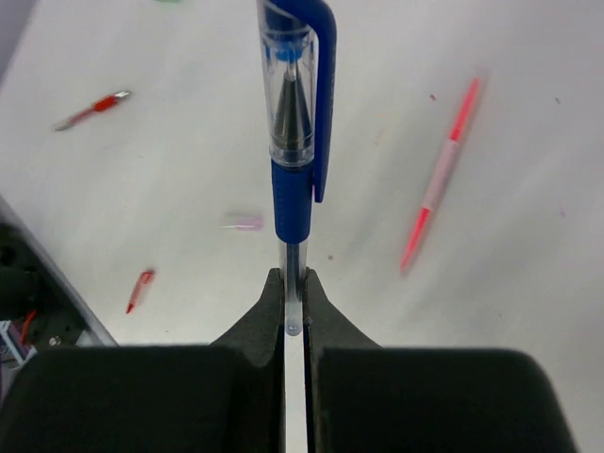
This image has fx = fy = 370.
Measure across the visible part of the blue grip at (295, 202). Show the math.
Actual size ≈ 1.0 cm
Edge pixels: (274, 202), (311, 202)
Size in pixels = 311 − 274 = 37 px
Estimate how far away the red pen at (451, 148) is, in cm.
25.1
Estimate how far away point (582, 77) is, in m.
0.223
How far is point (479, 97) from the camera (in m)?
0.247
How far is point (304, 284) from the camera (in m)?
0.129
